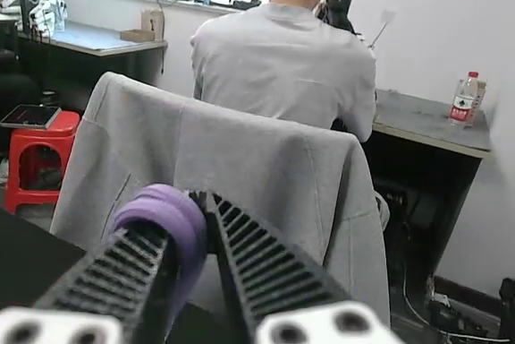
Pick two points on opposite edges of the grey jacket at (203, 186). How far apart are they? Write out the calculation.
True size ≈ 56.2 cm
Endpoints: (71, 154), (381, 231)
Size in pixels = sqrt((381 - 71)^2 + (231 - 154)^2) = 319 px
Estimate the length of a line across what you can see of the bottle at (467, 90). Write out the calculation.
True size ≈ 20.3 cm
Endpoints: (455, 123), (475, 72)
Size in pixels = sqrt((475 - 455)^2 + (123 - 72)^2) = 55 px
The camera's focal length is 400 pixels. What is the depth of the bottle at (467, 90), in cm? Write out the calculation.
Distance = focal length * true size / size in pixels = 400 * 20.3 / 55 = 147.6 cm
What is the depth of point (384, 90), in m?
1.833
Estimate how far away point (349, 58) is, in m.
0.889
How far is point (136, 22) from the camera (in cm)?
245.6
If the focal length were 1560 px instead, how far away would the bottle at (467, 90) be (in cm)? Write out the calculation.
Distance = focal length * true size / size in pixels = 1560 * 20.3 / 55 = 575.8 cm
